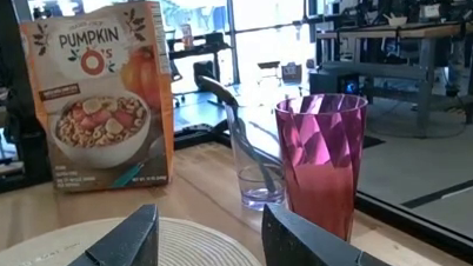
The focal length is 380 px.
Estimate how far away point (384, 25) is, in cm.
324.8
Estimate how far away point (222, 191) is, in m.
0.596
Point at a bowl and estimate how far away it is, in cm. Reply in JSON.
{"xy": [97, 157], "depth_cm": 62.6}
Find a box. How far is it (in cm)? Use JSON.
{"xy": [97, 55], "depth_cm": 58.5}
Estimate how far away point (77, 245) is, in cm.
49.0
